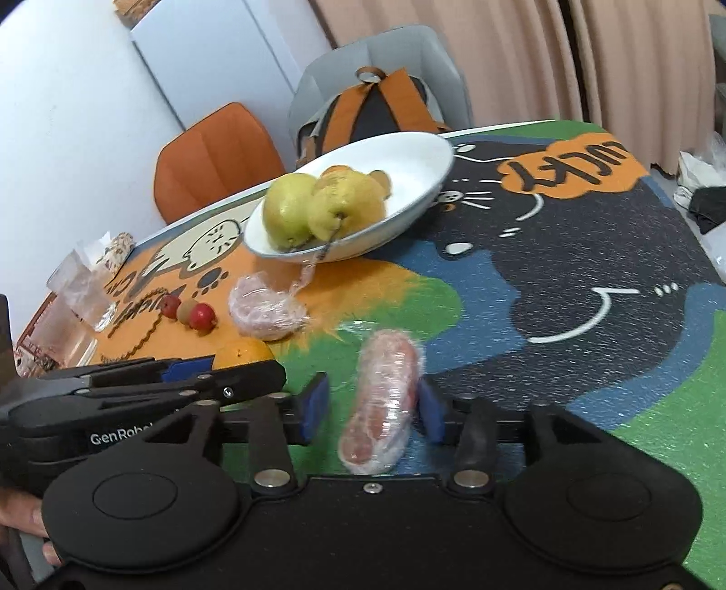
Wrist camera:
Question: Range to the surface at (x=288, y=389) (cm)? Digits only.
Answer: 20.5

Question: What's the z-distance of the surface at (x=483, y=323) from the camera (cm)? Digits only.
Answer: 18.6

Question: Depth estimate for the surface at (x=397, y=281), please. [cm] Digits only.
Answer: 23.6

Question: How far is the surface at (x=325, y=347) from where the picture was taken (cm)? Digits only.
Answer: 21.8

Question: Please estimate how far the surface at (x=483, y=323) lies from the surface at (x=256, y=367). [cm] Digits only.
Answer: 12.5

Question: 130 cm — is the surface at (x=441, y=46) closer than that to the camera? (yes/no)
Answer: Yes

